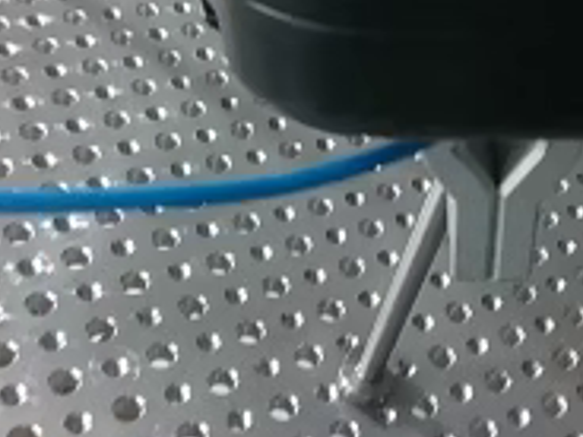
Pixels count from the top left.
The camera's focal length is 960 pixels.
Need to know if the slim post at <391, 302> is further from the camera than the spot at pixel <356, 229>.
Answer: nope
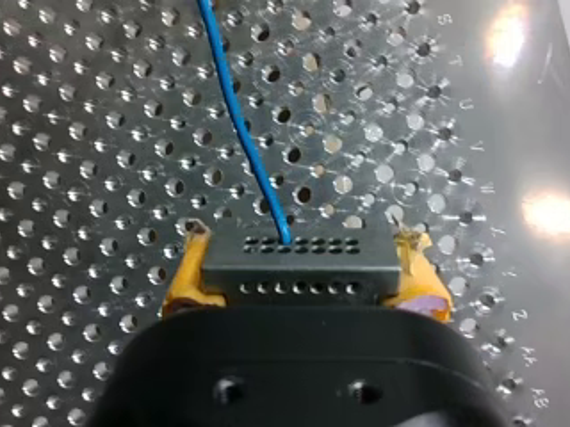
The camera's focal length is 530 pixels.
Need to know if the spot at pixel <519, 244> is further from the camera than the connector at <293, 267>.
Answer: yep
